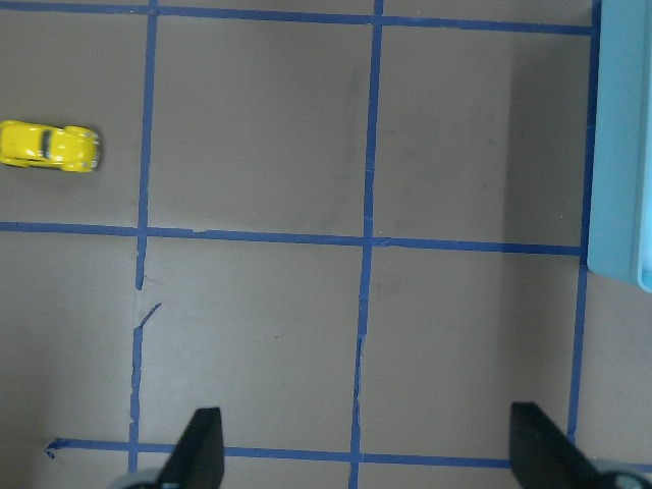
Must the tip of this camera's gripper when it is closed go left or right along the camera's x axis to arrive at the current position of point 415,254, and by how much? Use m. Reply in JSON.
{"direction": "right", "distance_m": 0.084}

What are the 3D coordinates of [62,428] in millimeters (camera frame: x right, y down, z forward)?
(-296, 205, 525)

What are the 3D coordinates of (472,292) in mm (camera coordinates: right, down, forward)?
(159, 53, 522)

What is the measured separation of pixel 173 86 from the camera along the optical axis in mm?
515

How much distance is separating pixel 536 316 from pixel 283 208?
303 mm

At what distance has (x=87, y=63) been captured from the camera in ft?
1.686

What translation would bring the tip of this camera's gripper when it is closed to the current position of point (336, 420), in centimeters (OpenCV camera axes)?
(-0.2, 13.7, 36.6)

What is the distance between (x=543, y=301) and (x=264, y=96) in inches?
14.95

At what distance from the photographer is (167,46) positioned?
0.513m

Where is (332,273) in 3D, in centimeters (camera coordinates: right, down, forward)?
(0.5, 3.2, 52.1)

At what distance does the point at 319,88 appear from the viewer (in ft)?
1.689

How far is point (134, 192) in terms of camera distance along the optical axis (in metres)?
0.518

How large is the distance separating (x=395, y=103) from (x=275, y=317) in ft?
0.881

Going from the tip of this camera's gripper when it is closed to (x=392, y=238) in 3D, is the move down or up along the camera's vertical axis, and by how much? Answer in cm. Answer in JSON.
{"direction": "up", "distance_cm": 6.4}

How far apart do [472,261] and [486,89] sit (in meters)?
0.188

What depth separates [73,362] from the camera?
1.717 feet

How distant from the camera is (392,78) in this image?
0.515 meters

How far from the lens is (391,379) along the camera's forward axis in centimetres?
52.5

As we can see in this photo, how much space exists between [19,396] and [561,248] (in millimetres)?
622

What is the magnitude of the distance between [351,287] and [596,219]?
26.8cm

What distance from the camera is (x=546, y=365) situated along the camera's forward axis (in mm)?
525

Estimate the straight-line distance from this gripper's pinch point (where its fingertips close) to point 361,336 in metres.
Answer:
0.367
